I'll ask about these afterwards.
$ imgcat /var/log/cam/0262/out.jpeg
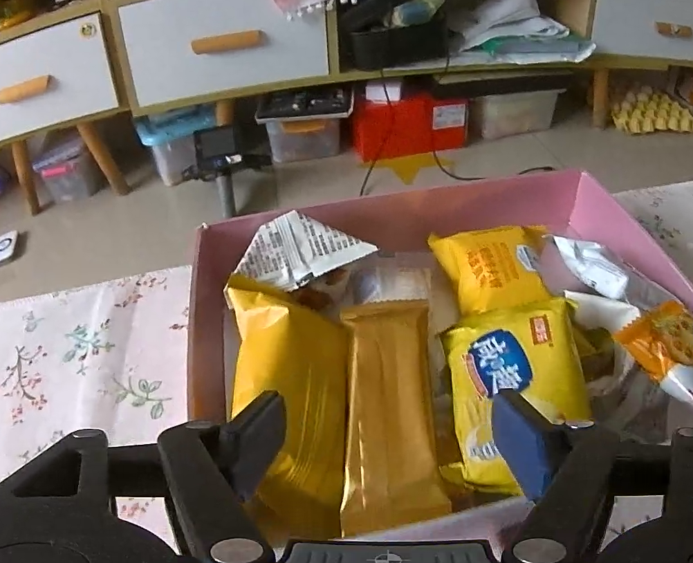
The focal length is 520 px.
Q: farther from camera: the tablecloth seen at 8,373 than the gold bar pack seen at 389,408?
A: yes
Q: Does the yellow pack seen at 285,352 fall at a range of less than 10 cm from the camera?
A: no
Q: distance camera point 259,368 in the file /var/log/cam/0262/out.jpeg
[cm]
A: about 20 cm
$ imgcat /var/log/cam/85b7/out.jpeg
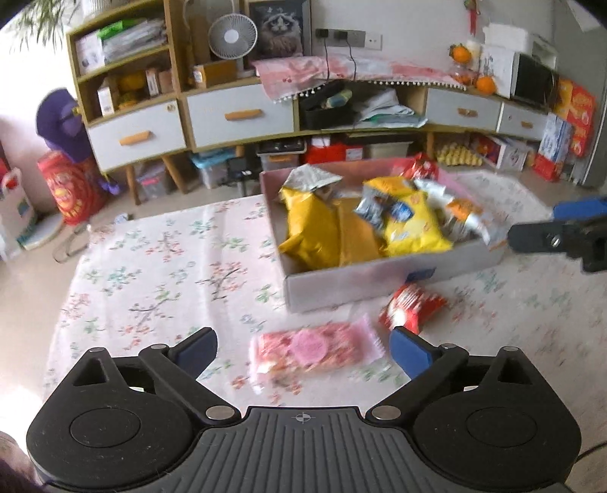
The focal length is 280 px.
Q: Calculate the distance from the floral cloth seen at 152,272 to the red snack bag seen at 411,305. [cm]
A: about 27 cm
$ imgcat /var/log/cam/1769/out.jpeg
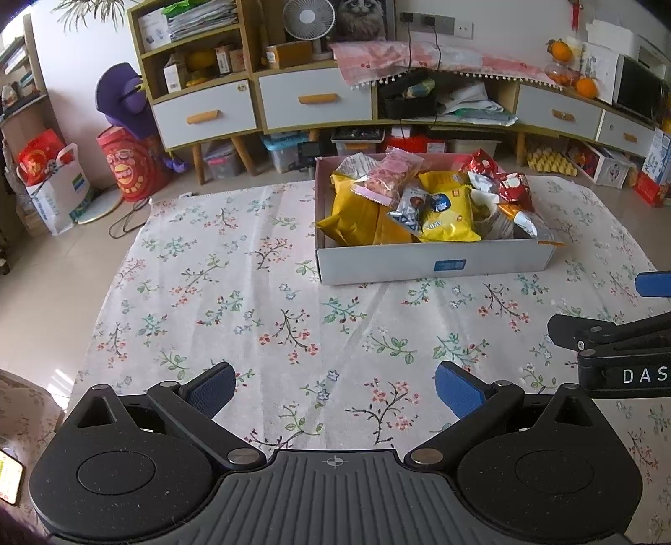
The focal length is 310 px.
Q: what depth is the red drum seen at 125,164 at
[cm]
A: about 99 cm
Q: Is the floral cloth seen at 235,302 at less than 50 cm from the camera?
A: yes
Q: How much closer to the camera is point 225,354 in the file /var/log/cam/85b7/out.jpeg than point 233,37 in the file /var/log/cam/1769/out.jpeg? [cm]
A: 60 cm
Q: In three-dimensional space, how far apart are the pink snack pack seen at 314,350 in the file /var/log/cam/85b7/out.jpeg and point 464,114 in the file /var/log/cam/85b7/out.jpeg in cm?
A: about 127 cm
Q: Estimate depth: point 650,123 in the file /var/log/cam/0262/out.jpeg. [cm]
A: about 108 cm
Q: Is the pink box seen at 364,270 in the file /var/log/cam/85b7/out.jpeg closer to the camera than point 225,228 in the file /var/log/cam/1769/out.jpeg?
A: yes
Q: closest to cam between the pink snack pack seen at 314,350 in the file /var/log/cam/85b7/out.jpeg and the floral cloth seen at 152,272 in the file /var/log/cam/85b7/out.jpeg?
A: the pink snack pack
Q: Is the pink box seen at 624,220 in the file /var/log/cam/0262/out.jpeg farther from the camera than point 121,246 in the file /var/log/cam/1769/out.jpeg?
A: no
